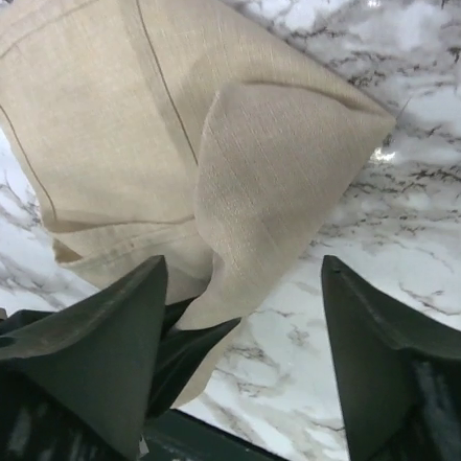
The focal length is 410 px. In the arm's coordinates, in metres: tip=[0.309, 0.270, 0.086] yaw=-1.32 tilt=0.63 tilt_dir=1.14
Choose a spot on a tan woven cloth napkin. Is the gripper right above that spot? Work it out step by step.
Tan woven cloth napkin: at (171, 132)
Where the gripper would land: (291, 219)
Gap right in the picture ~ -0.080 m
Gap up in the picture ~ 0.023 m
Picture right, in the arm's axes = (cos(yaw), sin(yaw)) = (cos(-1.32), sin(-1.32)) = (0.248, -0.969)
Picture up, in the arm's axes = (-sin(yaw), cos(yaw)) = (0.969, 0.248)
Move = gap right * picture right + gap up * picture up = -0.080 * (0.248, -0.969) + 0.023 * (0.969, 0.248) = (0.002, 0.083) m
New position = tip + move = (0.309, 0.270) + (0.002, 0.083) = (0.311, 0.353) m
Distance to move = sqrt(0.002**2 + 0.083**2) = 0.083 m
Lined up (within 0.02 m)? 0.083 >= 0.02, so no
